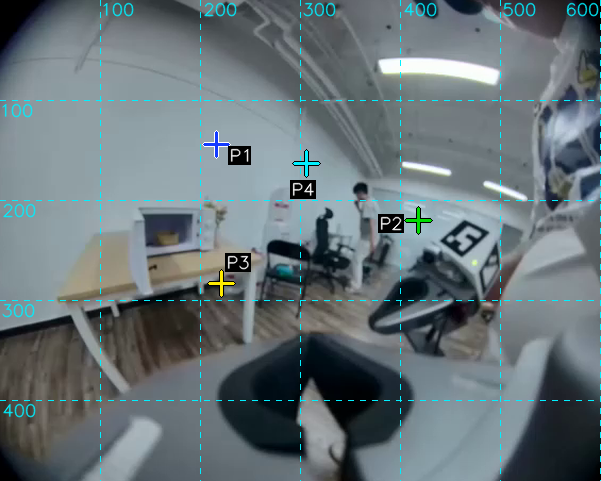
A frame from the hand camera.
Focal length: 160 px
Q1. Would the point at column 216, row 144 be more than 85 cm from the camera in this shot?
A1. Yes.

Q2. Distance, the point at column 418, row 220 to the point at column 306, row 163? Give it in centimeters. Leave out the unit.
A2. 448

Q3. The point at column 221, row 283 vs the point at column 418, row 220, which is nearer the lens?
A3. point at column 221, row 283

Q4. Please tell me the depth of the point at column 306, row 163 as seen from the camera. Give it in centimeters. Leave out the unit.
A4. 274

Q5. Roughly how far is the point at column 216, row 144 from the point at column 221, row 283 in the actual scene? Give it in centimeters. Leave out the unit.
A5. 165

